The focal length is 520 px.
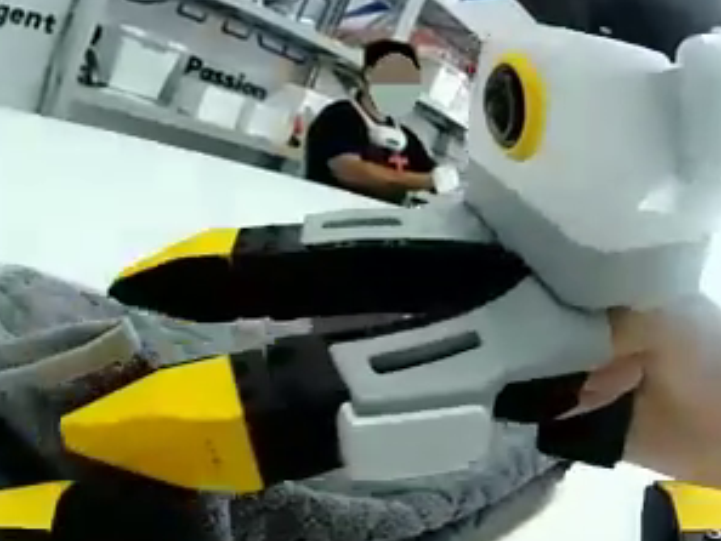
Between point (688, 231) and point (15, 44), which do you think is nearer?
point (688, 231)

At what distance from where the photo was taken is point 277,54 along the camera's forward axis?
2813 millimetres

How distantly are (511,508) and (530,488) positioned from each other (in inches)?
1.40

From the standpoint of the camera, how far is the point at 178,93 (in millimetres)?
2269

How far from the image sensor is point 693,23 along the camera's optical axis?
316.1 cm

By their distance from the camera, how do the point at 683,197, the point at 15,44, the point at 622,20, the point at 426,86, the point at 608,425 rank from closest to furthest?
the point at 683,197
the point at 608,425
the point at 15,44
the point at 426,86
the point at 622,20

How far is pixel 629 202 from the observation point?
10.2cm

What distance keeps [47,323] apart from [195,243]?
8.9cm

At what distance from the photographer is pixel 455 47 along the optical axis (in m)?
3.67

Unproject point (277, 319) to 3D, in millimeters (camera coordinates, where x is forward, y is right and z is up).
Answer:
(166, -27, -16)

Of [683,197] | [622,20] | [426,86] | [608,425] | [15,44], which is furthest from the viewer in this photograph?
[622,20]

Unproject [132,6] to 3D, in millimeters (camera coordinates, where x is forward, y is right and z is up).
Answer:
(2123, -1128, 1305)

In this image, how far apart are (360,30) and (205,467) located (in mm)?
3361

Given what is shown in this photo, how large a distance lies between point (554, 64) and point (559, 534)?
0.837ft

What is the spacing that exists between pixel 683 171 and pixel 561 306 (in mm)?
45

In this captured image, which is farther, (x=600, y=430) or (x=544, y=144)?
(x=600, y=430)

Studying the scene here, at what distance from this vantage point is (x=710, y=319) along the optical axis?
0.422ft

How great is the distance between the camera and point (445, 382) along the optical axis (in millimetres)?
108

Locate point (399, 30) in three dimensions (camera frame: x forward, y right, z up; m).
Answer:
(2.497, 0.204, 1.262)

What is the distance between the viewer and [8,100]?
191.8 cm

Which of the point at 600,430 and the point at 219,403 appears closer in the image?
the point at 219,403

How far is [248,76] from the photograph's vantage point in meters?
2.77

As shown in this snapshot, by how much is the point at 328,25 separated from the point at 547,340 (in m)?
3.23
